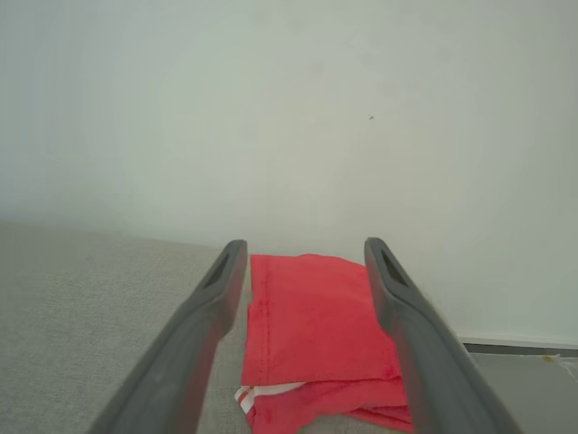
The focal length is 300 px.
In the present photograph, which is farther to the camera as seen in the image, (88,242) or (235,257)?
(88,242)

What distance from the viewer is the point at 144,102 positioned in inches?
18.18

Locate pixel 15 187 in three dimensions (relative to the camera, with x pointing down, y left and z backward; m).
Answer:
(-0.049, 0.460, -0.520)

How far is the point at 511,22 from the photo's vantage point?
41.6 cm

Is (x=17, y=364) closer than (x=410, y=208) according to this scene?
Yes

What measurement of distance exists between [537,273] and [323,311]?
0.675 meters

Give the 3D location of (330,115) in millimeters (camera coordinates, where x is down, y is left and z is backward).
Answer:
(-166, -68, -479)

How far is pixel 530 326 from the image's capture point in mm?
743

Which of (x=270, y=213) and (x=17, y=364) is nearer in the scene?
(x=17, y=364)

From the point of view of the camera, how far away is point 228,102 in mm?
464

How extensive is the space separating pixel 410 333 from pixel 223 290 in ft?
0.169

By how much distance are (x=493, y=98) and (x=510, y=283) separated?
0.449 metres

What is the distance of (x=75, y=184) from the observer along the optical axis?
1.714 ft

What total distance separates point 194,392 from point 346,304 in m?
0.238

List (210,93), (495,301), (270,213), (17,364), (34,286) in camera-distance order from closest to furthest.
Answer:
(17,364), (34,286), (210,93), (270,213), (495,301)

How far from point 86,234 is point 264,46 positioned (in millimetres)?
347

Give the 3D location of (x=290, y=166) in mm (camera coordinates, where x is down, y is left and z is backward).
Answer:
(-88, -3, -519)

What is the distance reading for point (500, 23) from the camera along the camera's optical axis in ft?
1.369

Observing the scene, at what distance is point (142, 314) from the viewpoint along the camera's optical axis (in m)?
0.290

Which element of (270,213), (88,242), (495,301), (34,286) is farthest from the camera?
(495,301)

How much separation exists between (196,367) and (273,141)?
17.99 inches

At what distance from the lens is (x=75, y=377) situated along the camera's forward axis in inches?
9.05

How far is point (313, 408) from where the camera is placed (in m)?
0.226
